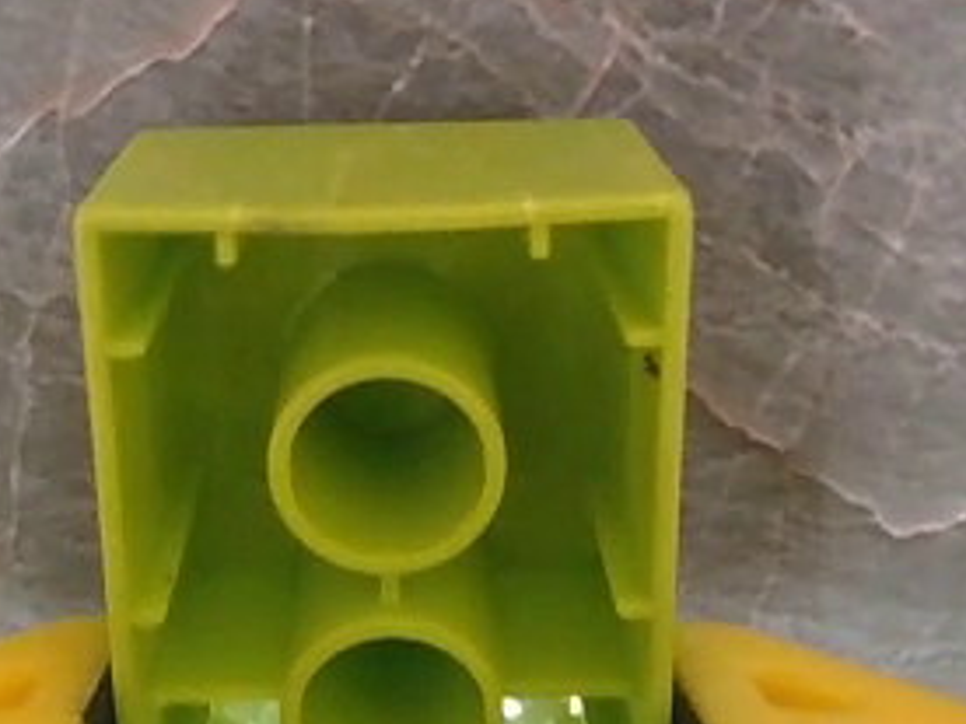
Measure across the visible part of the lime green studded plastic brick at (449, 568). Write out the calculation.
Physical size ≈ 3.2 cm
Endpoints: (106, 568), (673, 568)
Size in pixels = 673 - 106 = 567 px
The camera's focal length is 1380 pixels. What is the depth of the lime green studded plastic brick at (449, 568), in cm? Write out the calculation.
Distance from the camera = focal length × physical size / size in pixels = 1380 × 3.2 / 567 = 7.8 cm
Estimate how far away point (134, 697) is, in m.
0.079
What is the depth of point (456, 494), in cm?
7.9
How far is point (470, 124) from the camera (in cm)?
8.8
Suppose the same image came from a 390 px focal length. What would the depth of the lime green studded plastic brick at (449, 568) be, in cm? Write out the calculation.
Distance from the camera = focal length × physical size / size in pixels = 390 × 3.2 / 567 = 2.2 cm
